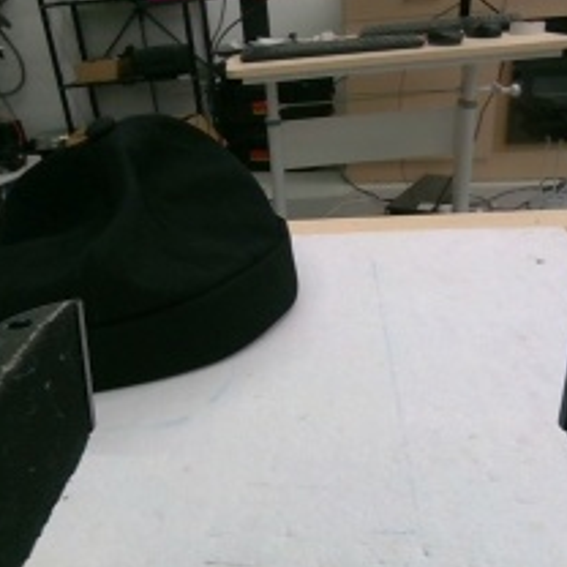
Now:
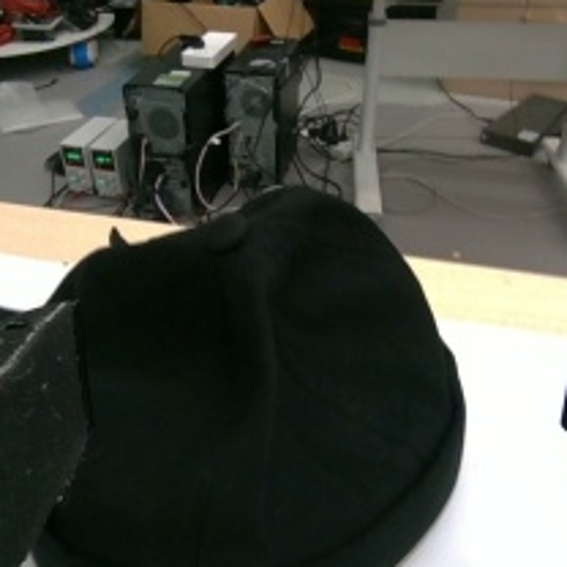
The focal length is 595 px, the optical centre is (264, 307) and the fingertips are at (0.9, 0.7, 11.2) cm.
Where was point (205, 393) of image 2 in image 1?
[93, 225]
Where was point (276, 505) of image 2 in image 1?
[145, 270]
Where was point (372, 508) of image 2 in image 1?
[216, 277]
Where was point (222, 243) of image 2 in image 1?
[98, 130]
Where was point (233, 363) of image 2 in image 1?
[109, 200]
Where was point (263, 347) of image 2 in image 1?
[126, 178]
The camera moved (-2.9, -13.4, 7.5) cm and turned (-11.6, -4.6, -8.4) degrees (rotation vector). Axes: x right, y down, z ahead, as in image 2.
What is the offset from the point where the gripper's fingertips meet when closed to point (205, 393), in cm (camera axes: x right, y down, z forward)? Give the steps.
Same point in image 1: (93, 225)
Lens distortion: small
Corrected for the turn = (93, 225) rotated by (11.6, 4.6, 8.4) degrees = (159, 78)
Shift in y = 78 - 393 = -315 px
Pixels from centre = 78 - 307 = -229 px
Depth = (focal length * move down - pixels from centre * move ahead) / shift = (595 * (-13.4) - (-229) * 7.5) / (-315) = (-7973 - (-1717.5)) / (-315) = -6255.5 / (-315) = 19.9 cm
Right of the camera = (x - centre x) * depth / focal length = (205 - 264) * 19.9 / 595 = -2.0 cm
Down from the camera = (y - centre y) * depth / focal length = (393 - 307) * 19.9 / 595 = 2.9 cm
From the fingertips = (right, down, depth) - fingertips = (-2.0, 2.9, 19.9) - (0.9, 0.7, 11.2) = (-2.9, 2.2, 8.7) cm
Would the fingertips close on that exact spot? no
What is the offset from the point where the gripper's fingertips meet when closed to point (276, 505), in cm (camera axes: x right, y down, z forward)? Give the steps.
Same point in image 1: (145, 270)
Lens distortion: small
Corrected for the turn = (145, 270) rotated by (11.6, 4.6, 8.4) degrees = (206, 133)
Shift in y = 133 - 505 = -372 px
Pixels from centre = 133 - 307 = -174 px
Depth = (focal length * move down - pixels from centre * move ahead) / shift = (595 * (-13.4) - (-174) * 7.5) / (-372) = (-7973 - (-1305)) / (-372) = -6668 / (-372) = 17.9 cm
Right of the camera = (x - centre x) * depth / focal length = (276 - 264) * 17.9 / 595 = 0.4 cm
Down from the camera = (y - centre y) * depth / focal length = (505 - 307) * 17.9 / 595 = 6.0 cm
From the fingertips = (right, down, depth) - fingertips = (0.4, 6.0, 17.9) - (0.9, 0.7, 11.2) = (-0.5, 5.3, 6.7) cm
Would the fingertips close on that exact spot? no
